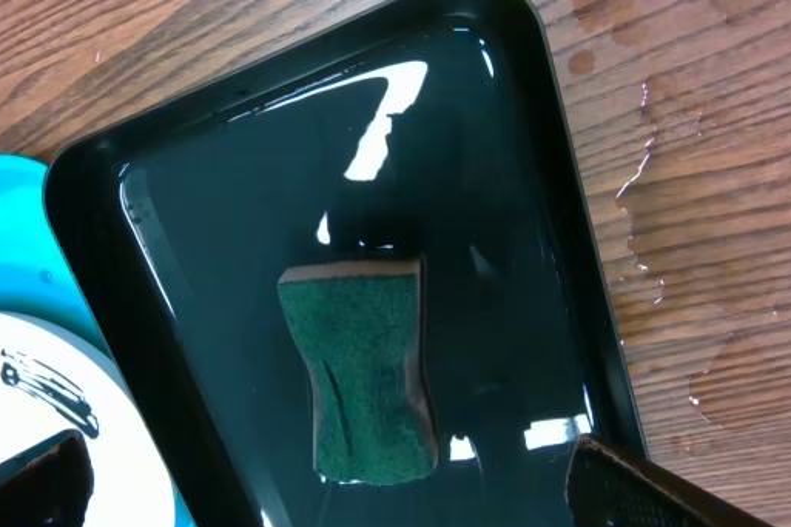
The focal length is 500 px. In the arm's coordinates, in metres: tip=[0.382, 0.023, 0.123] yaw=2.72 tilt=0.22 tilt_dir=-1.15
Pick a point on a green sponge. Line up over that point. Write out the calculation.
Green sponge: pixel (355, 370)
Going straight down, the gripper lands at: (370, 296)
Error right in the picture ≈ -0.004 m
Error up in the picture ≈ -0.032 m
Picture right, in the arm's axes = (cos(yaw), sin(yaw)) = (cos(2.72), sin(2.72)) = (-0.912, 0.409)
Picture up, in the arm's axes = (-sin(yaw), cos(yaw)) = (-0.409, -0.912)
Move = error right × picture right + error up × picture up = -0.004 × (-0.912, 0.409) + (-0.032) × (-0.409, -0.912) = (0.017, 0.028) m
New position = tip + move = (0.382, 0.023) + (0.017, 0.028) = (0.399, 0.051) m
Length of the move = √(0.017² + 0.028²) = 0.033 m
Lined up before the move (within 0.02 m)? 0.033 ≥ 0.02, so no
